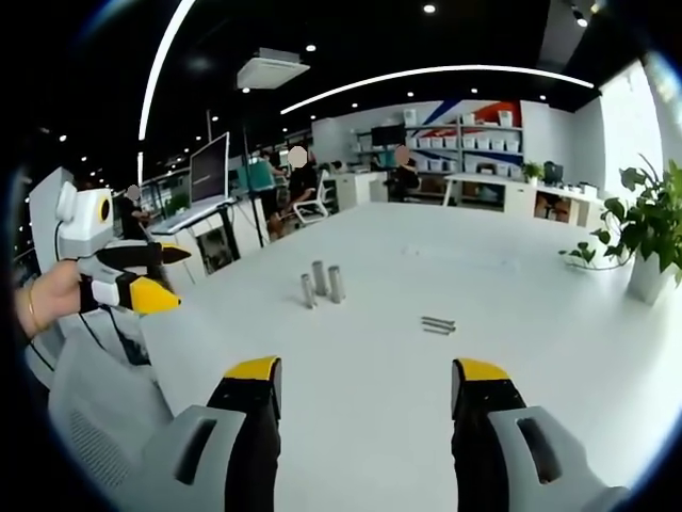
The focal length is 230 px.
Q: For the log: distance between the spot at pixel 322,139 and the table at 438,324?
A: 249.5 in
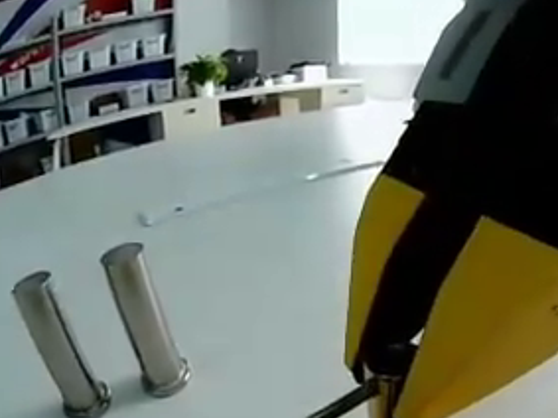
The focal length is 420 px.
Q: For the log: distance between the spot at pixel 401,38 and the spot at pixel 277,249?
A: 148.0 in
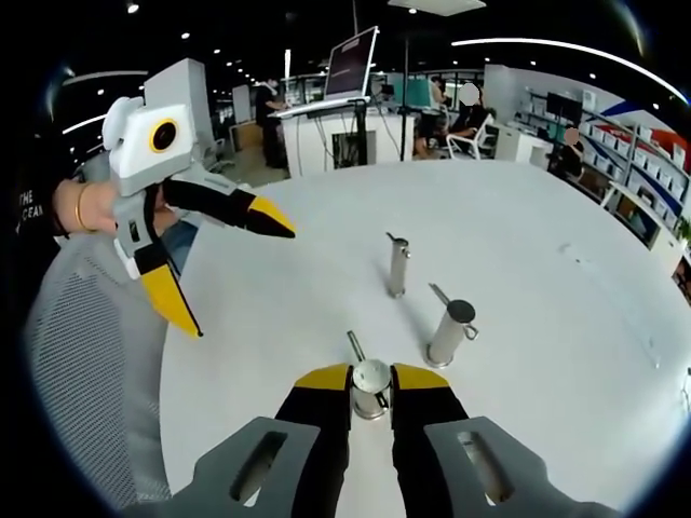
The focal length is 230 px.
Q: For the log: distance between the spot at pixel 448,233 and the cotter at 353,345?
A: 8.3 in
